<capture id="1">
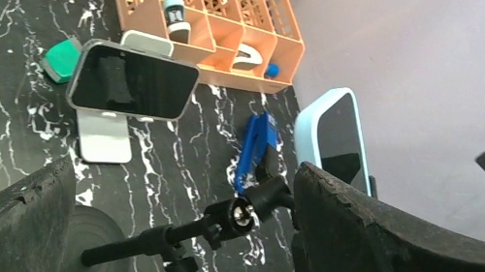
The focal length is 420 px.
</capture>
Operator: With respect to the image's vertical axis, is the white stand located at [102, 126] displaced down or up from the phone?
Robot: down
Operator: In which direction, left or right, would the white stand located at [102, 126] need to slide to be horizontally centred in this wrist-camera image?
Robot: right
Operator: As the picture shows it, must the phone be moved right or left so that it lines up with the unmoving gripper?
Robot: right
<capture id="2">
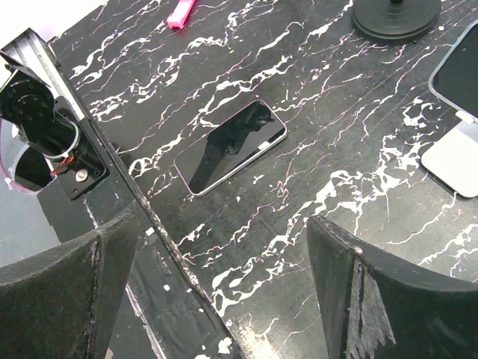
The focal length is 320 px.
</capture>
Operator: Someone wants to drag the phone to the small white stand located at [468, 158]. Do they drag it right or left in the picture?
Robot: right
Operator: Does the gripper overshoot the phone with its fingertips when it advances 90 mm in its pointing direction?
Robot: No
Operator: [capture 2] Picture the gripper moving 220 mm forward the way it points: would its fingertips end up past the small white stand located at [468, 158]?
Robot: Yes
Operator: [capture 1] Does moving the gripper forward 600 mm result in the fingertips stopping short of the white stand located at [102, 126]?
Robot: No
